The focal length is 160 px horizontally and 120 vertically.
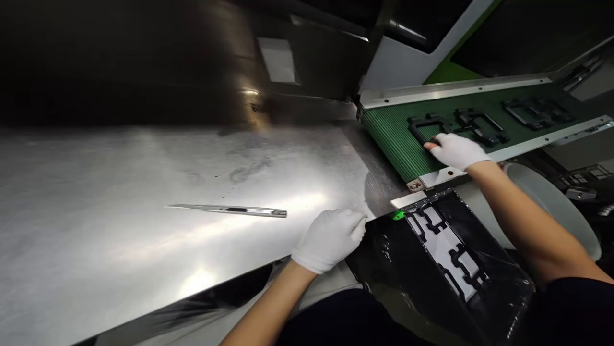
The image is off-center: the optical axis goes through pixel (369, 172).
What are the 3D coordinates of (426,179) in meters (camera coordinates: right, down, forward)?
(0.137, 0.023, 0.375)

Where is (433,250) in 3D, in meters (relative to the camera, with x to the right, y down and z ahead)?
(0.285, 0.465, 0.699)

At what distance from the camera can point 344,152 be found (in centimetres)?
45.4

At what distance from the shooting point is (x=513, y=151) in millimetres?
450

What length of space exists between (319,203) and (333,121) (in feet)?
1.177

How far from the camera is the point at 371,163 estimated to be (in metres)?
0.467

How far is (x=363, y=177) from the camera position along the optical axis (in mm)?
423

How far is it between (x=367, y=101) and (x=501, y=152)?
43.2 cm

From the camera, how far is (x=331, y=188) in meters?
0.369

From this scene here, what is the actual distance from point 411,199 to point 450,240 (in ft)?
1.772

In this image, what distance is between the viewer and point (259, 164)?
1.126ft

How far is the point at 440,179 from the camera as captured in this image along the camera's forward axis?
1.260 feet

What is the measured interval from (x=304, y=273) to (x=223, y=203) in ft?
0.703

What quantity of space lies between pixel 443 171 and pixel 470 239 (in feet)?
2.067

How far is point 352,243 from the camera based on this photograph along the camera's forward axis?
0.269m

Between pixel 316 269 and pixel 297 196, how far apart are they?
0.570 ft

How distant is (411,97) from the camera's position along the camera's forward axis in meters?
0.508

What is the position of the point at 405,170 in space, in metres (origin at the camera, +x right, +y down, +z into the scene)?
(0.096, -0.004, 0.419)
